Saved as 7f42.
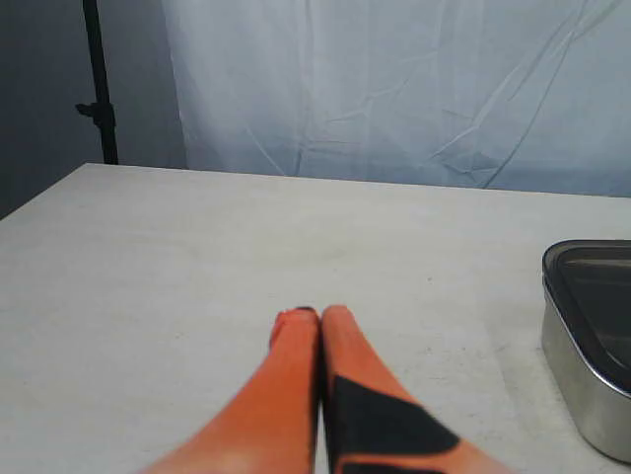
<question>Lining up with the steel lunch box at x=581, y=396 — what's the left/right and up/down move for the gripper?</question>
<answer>17 cm to the right, 15 cm down</answer>
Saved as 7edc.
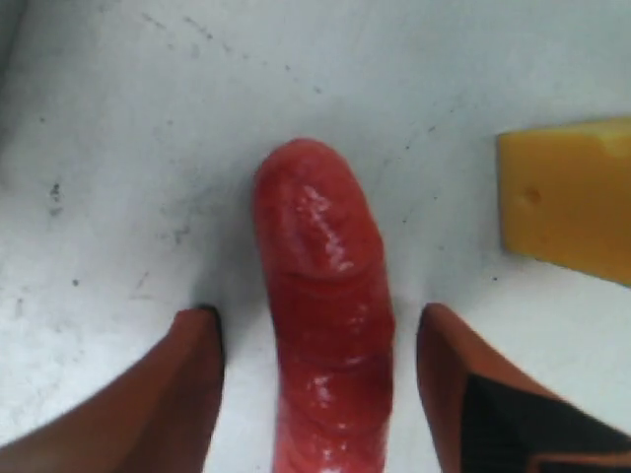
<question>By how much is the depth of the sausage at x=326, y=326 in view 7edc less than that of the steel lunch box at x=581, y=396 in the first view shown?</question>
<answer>22 cm</answer>
